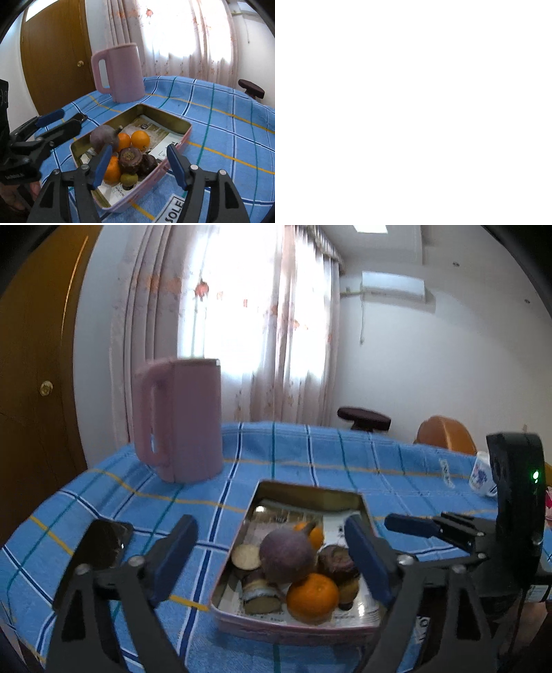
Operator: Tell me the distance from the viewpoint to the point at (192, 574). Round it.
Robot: 0.19 m
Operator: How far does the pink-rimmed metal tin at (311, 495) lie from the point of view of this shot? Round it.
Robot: 0.29 m
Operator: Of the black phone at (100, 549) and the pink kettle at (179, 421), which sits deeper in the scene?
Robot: the pink kettle
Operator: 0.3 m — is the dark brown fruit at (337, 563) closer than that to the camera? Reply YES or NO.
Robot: YES
